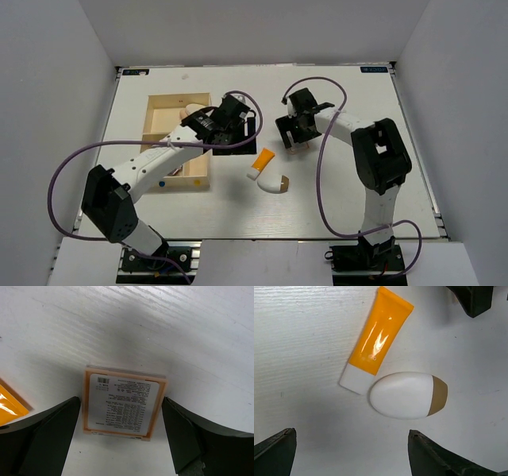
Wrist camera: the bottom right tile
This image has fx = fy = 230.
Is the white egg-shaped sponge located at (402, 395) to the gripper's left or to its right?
right
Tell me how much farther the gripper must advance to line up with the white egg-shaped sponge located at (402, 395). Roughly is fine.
about 11 cm
